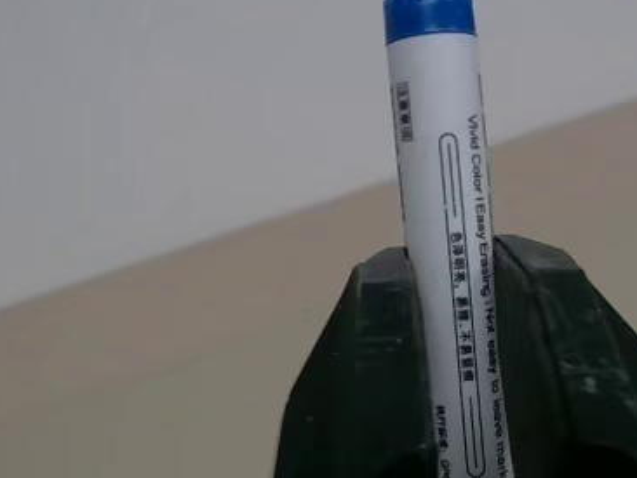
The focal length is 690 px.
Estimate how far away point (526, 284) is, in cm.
7.9
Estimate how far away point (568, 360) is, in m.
0.067
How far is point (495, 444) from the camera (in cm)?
9.2
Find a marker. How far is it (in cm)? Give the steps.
Position in the image: (427, 11)
Endpoints: (402, 211), (490, 202)
Size in the image = sqrt((490 - 402)^2 + (211 - 202)^2) = 88 px
Physical size ≈ 1.2 cm
Distance from the camera = focal length * physical size / size in the image = 690 * 1.2 / 88 = 9.4 cm
